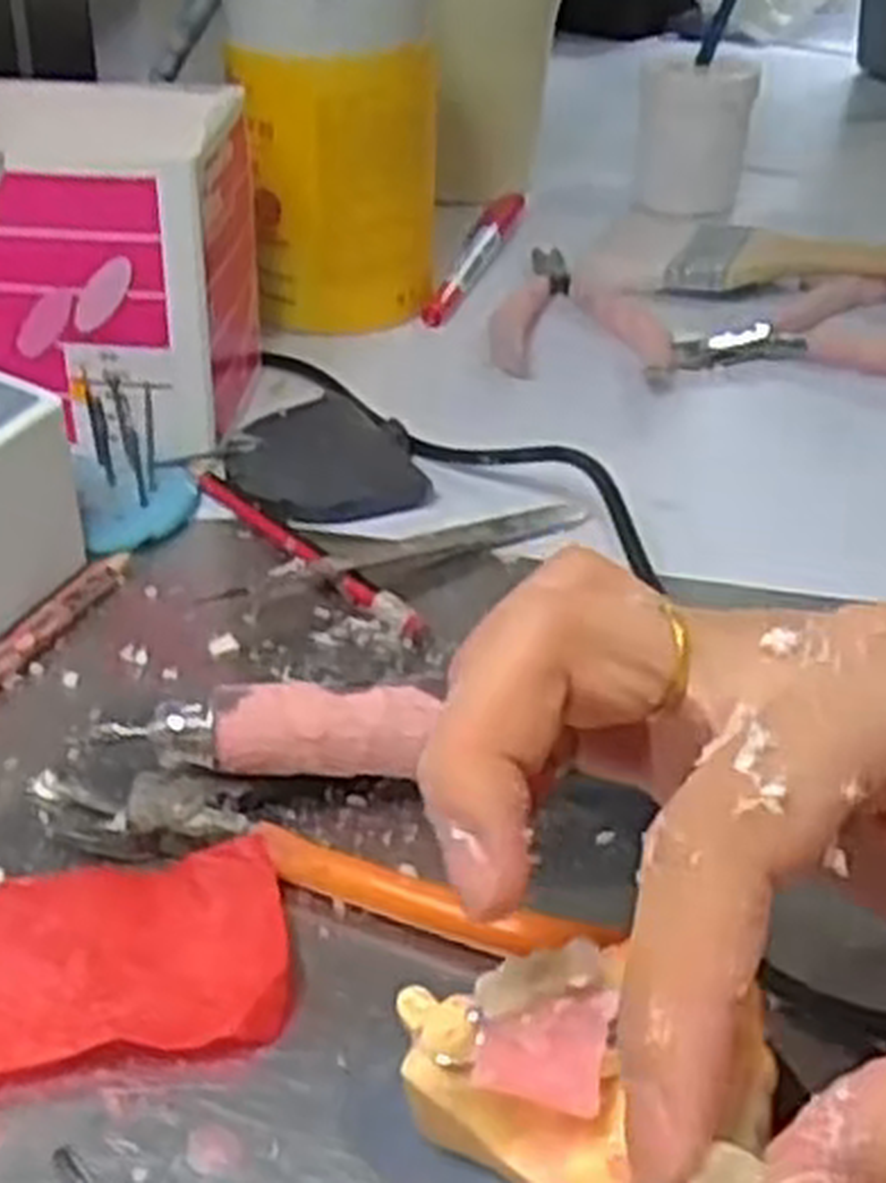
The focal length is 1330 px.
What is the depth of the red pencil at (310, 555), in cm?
40.9
